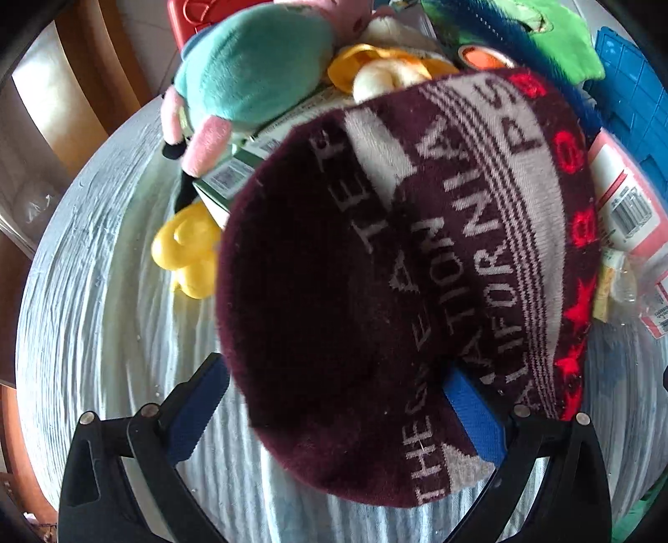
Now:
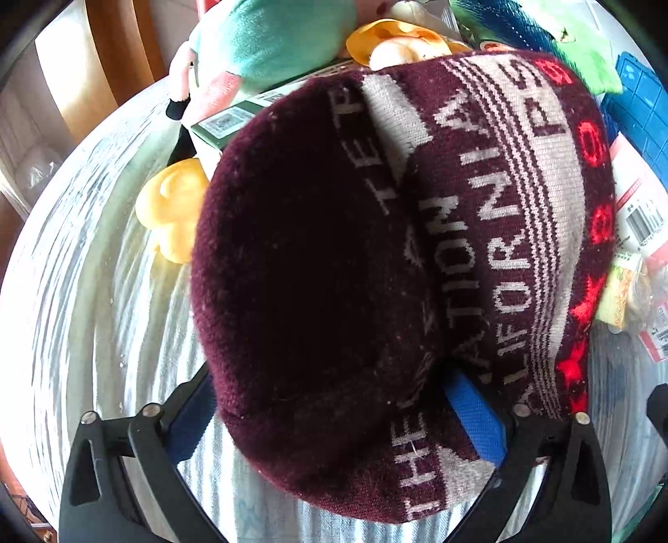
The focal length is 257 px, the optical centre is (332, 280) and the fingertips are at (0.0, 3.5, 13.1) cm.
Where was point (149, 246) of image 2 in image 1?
[166, 283]
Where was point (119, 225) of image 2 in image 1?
[133, 263]
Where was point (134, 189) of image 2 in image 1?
[140, 224]
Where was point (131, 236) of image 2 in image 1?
[147, 274]
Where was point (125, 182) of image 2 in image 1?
[130, 219]
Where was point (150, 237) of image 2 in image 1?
[166, 274]
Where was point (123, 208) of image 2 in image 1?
[133, 245]
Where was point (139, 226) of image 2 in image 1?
[154, 265]
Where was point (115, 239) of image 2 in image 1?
[131, 278]
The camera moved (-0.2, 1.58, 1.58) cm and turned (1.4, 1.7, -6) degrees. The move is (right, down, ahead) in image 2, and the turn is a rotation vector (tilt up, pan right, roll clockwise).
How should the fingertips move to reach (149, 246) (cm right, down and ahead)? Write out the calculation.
Match in image 1: (166, 283)
Lens distortion: too large to triangulate
Depth by eye ≈ 13.7 cm
Right of the camera ≈ -12.1 cm
Down from the camera ≈ -2.2 cm
From the fingertips = (right, down, depth) − fingertips = (-12.1, -2.2, 13.7) − (0.0, 3.5, 13.1) = (-12.1, -5.7, 0.6) cm
If I closed now, would that point be between the fingertips? no
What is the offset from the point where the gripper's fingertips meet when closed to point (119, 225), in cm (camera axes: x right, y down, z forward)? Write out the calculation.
Match in image 1: (133, 263)
Lens distortion: too large to triangulate
Depth by eye ≈ 14.5 cm
Right of the camera ≈ -16.6 cm
Down from the camera ≈ -4.2 cm
From the fingertips = (right, down, depth) − fingertips = (-16.6, -4.2, 14.5) − (0.0, 3.5, 13.1) = (-16.6, -7.7, 1.4) cm
If I closed now, would that point be between the fingertips? no
